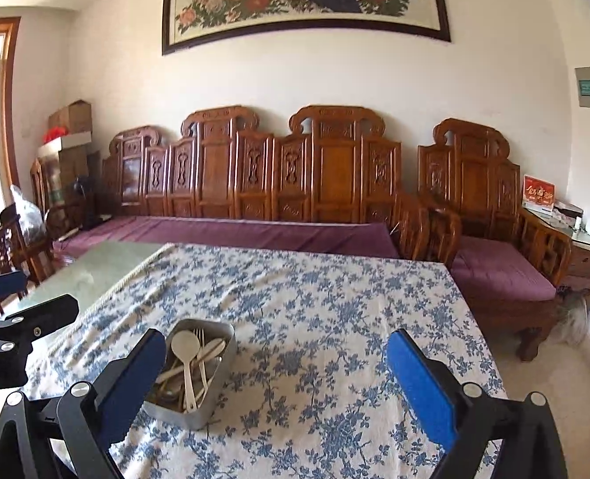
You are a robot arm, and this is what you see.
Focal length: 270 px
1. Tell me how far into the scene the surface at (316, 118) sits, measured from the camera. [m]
1.39 metres, roughly.
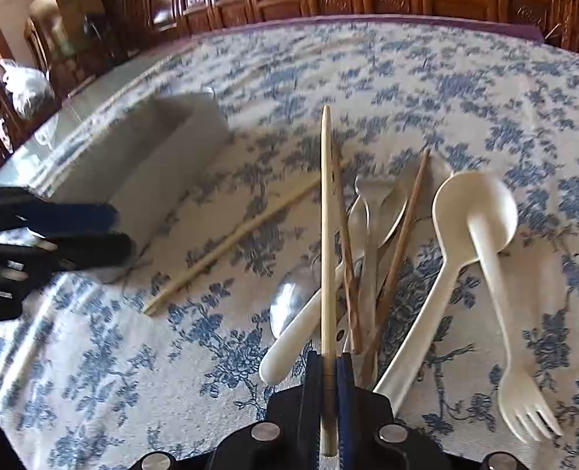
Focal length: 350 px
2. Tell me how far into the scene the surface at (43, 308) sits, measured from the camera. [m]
0.26 metres, roughly.
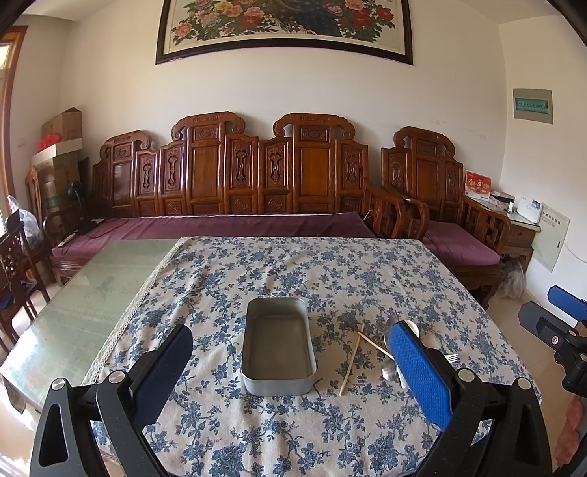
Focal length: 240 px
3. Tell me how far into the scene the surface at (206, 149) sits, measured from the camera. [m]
1.45 metres, roughly.
